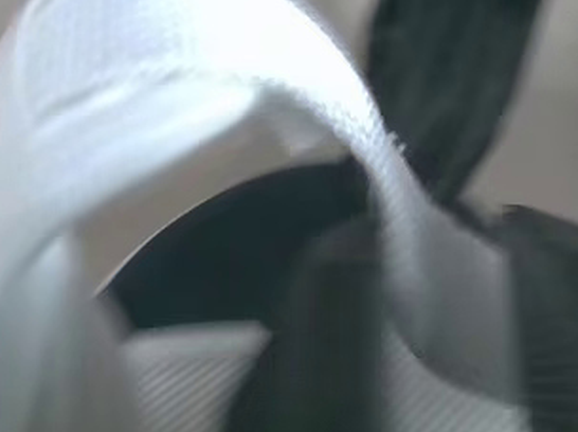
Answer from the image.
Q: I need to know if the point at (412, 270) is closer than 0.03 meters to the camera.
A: no
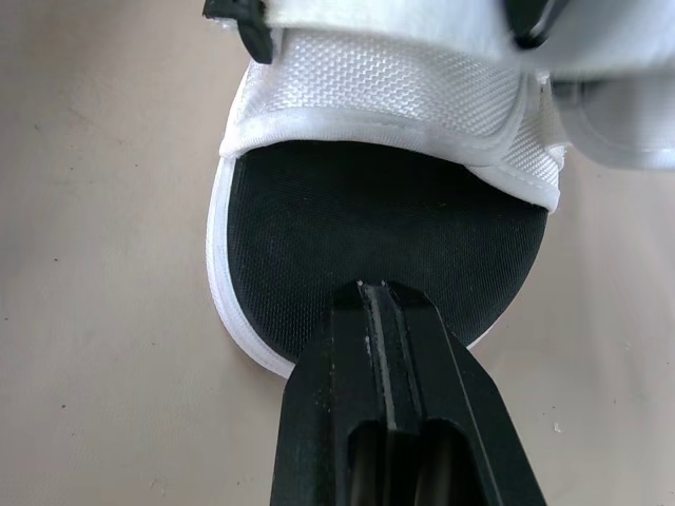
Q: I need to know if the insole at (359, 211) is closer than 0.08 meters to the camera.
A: no
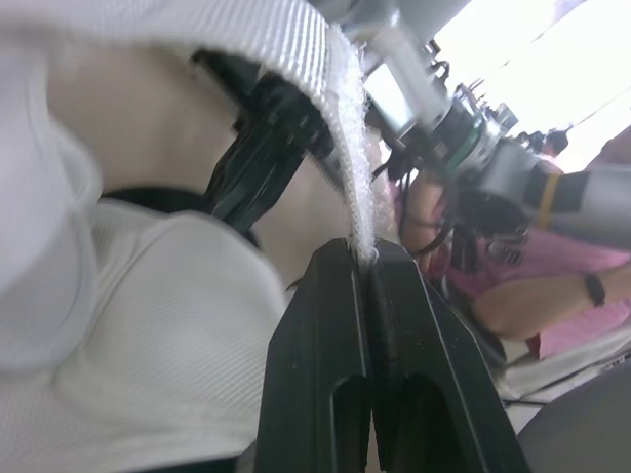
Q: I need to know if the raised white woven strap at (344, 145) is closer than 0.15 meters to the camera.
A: yes
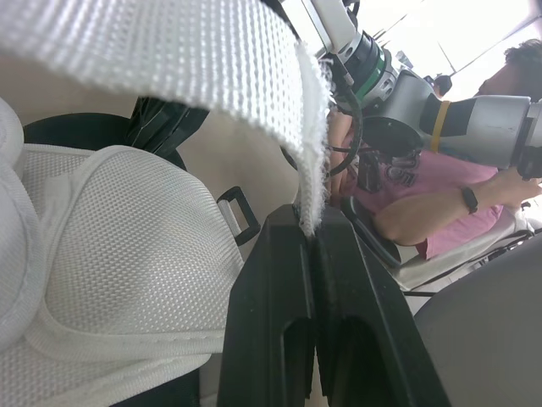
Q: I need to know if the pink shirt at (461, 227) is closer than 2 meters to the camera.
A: yes
